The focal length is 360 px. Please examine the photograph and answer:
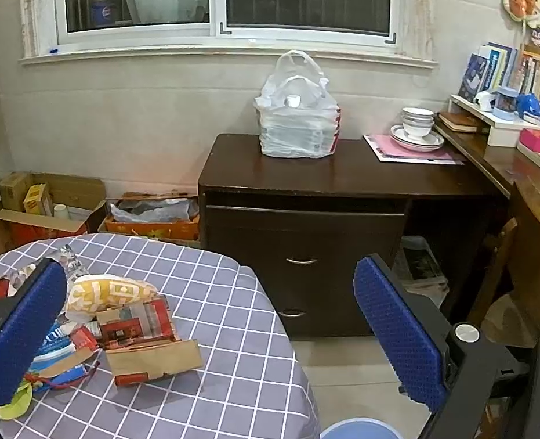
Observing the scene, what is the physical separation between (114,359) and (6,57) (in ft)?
4.682

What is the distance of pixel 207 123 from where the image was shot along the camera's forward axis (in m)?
1.241

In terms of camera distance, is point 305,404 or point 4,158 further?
point 4,158

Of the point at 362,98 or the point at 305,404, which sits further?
the point at 362,98

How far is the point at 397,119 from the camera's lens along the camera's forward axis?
1.230 m

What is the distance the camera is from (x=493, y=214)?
98.7 cm

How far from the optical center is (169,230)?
3.977ft

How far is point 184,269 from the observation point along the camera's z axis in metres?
0.542

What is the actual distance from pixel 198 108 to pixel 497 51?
3.668ft

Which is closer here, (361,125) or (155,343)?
(155,343)

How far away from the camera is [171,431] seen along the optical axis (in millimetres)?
321

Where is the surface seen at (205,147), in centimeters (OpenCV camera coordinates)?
(-23.7, -26.5, 129.2)

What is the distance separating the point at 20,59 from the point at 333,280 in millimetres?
1425

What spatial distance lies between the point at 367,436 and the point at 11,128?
175.3 cm

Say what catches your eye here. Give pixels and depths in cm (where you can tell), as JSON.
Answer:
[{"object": "dark cabinet", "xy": [307, 219], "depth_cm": 93.8}, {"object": "carton", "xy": [145, 338]}, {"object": "white plastic bag", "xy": [299, 114], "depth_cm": 100.3}]

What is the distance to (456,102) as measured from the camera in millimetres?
1144

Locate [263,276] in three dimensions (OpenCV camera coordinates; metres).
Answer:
(-0.016, 0.170, 1.067)

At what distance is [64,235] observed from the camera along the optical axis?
1.187 m
